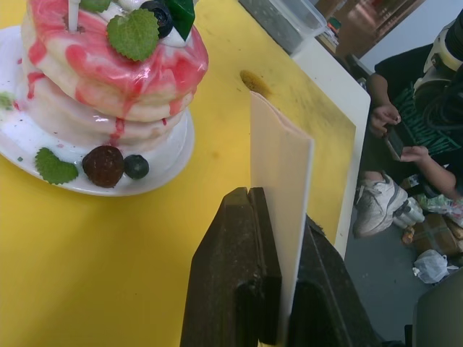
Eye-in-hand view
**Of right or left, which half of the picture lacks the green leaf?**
right

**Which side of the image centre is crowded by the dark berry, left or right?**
left

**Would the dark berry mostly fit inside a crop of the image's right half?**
no

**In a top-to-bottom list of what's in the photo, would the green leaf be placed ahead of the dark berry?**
yes

